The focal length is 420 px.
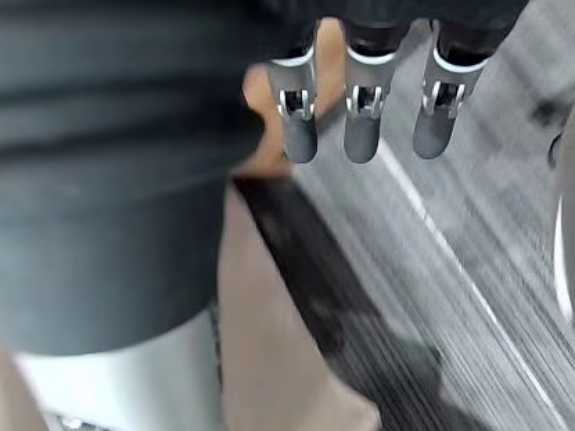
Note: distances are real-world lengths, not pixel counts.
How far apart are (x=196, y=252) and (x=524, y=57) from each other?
2.306 feet

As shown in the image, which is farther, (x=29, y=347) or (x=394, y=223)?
(x=394, y=223)

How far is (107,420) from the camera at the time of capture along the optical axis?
70 mm

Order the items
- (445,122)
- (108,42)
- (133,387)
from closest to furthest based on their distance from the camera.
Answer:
(108,42), (133,387), (445,122)

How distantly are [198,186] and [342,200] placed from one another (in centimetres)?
70.4

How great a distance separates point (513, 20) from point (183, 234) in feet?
0.248

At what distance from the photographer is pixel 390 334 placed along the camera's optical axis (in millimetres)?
706

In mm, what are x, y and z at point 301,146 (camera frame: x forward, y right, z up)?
(173, 6, 28)

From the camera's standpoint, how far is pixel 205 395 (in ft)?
0.266

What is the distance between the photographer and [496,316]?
63.0cm

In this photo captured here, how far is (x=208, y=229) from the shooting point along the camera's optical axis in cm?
6.8

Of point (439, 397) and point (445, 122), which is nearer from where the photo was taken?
point (445, 122)

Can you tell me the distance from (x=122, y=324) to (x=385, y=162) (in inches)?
27.26

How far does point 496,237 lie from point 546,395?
0.260 metres

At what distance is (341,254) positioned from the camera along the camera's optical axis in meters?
0.752

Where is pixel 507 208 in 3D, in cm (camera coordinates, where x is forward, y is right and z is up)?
(62.9, 34.6, 1.2)

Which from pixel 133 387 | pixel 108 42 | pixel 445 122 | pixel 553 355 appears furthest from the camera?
pixel 553 355

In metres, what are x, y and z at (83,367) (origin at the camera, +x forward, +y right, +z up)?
(0.067, -0.031, -0.024)

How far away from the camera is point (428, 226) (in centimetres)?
68.5

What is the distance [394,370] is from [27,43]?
745 millimetres

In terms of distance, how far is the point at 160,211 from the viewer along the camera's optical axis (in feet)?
0.197

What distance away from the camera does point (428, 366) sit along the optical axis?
67.3cm

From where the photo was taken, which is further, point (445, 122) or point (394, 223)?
point (394, 223)
